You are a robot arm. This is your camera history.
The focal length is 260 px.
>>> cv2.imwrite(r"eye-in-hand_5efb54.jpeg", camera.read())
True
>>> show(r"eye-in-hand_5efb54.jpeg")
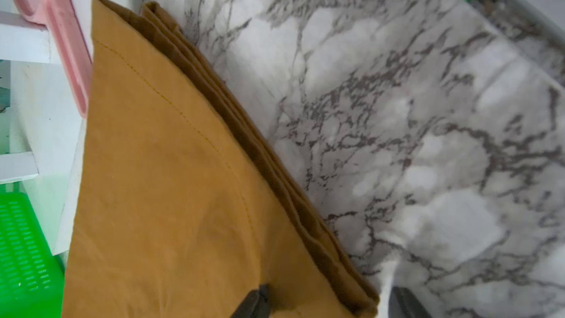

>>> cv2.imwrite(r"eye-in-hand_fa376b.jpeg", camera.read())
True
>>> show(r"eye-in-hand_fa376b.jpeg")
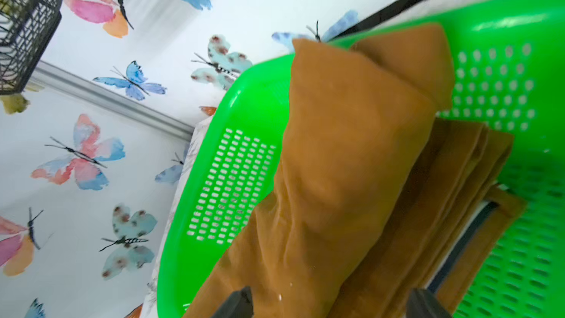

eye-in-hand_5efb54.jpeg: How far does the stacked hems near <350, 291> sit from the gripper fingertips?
9 mm.

